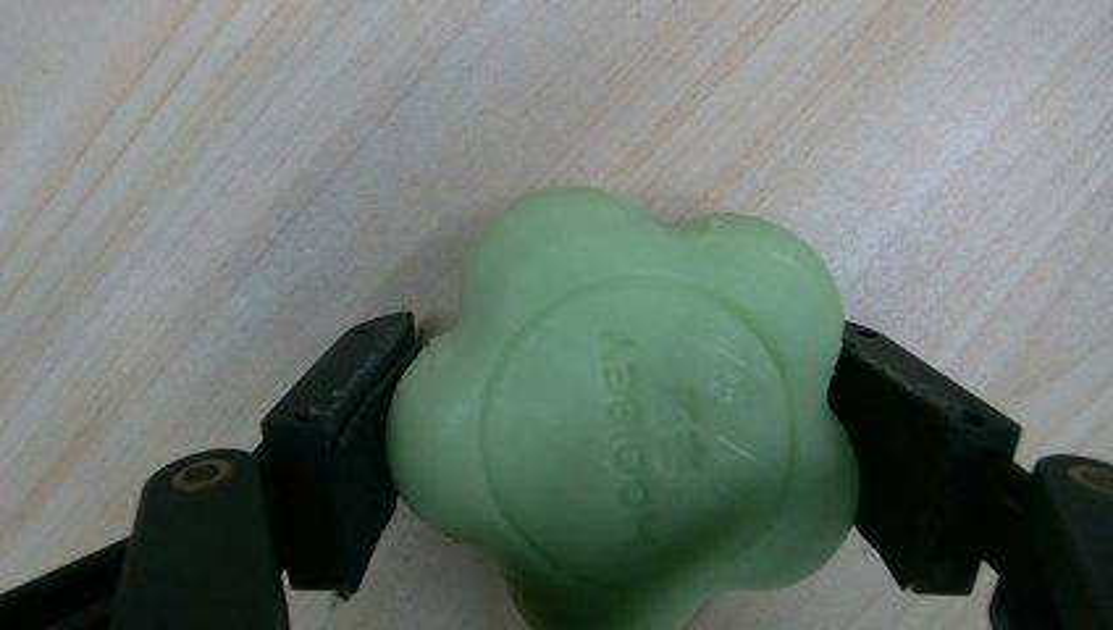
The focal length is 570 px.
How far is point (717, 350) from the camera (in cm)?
6.1
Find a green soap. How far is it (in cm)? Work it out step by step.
Pixel: (620, 447)
Edges: (392, 409), (828, 409)
Apparent span = 828 - 392 = 436 px
Physical span ≈ 5.0 cm
Distance from the camera = focal length × physical span / apparent span = 570 × 5.0 / 436 = 6.5 cm
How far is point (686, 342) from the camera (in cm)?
6.1
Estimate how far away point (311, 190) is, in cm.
10.4
